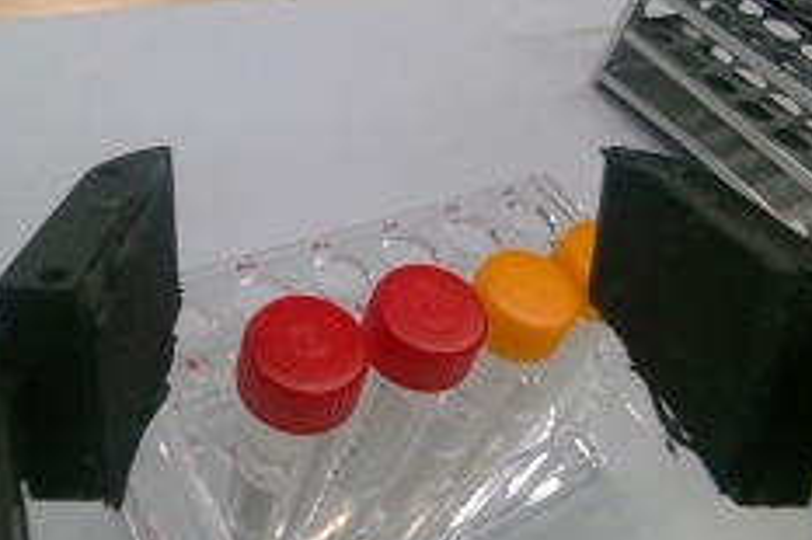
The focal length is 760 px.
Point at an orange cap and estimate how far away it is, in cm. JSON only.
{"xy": [527, 294], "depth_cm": 14.7}
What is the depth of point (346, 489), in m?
0.16
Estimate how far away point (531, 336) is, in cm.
14.4
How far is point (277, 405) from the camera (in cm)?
11.8
